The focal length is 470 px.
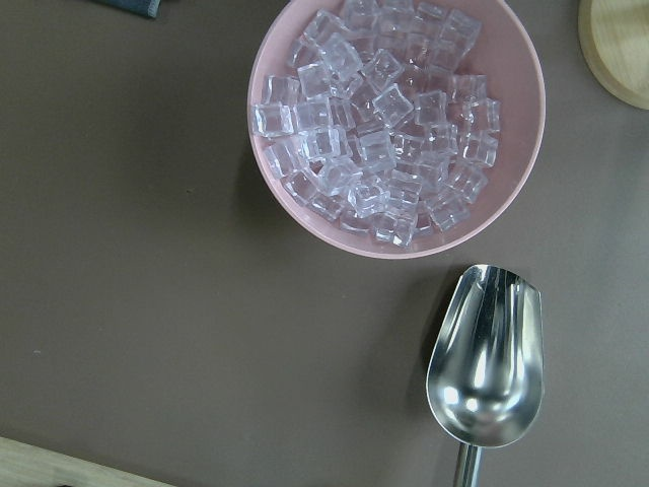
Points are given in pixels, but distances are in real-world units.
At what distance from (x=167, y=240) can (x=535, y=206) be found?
0.329 meters

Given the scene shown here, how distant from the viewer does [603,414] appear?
1.405ft

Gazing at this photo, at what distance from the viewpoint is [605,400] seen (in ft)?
1.402

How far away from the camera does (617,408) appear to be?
428mm

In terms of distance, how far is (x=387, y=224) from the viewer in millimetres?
345

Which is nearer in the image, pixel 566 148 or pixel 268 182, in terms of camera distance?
pixel 268 182

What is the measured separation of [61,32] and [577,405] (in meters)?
0.568

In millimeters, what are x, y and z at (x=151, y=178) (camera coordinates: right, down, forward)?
(-155, -57, 416)

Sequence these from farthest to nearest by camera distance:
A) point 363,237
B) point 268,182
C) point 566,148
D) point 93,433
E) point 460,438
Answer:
1. point 93,433
2. point 566,148
3. point 460,438
4. point 363,237
5. point 268,182

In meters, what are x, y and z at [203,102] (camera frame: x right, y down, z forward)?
(-0.107, -0.122, 0.411)

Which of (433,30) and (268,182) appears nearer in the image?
(268,182)

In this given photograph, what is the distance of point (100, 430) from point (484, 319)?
1.196ft

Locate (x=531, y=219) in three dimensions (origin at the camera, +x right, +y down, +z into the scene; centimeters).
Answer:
(18.2, -2.0, 41.5)

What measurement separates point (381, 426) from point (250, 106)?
0.999 ft

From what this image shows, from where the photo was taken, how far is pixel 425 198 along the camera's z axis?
35.1 centimetres

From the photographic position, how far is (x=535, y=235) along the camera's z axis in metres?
0.416

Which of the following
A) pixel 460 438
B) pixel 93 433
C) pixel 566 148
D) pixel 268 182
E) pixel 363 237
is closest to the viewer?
pixel 268 182

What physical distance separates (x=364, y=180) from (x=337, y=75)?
79 mm

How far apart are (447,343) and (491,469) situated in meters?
0.138

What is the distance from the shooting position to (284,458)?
0.436 meters

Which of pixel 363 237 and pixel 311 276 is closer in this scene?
pixel 363 237

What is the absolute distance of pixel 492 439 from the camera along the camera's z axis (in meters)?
0.384

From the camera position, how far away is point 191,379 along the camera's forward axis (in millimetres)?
431
